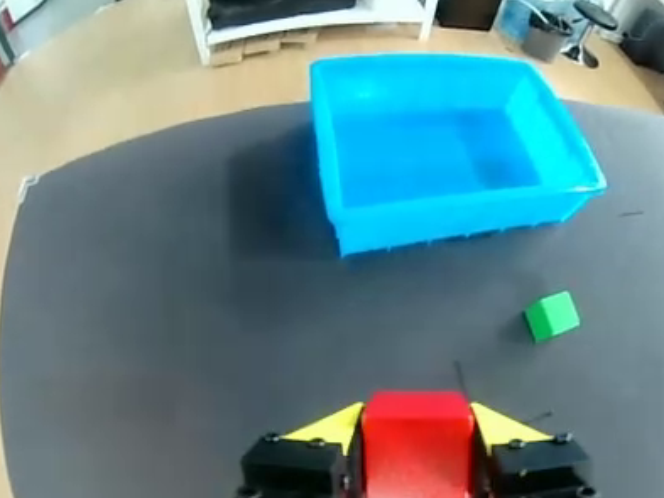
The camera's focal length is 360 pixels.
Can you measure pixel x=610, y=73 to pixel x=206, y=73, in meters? 2.36 meters
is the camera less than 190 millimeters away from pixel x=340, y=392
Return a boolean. False
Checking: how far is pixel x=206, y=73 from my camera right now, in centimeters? 150 centimeters
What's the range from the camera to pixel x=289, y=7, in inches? 54 inches
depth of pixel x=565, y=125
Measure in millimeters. 259 millimeters
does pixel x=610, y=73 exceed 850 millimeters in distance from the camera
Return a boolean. True
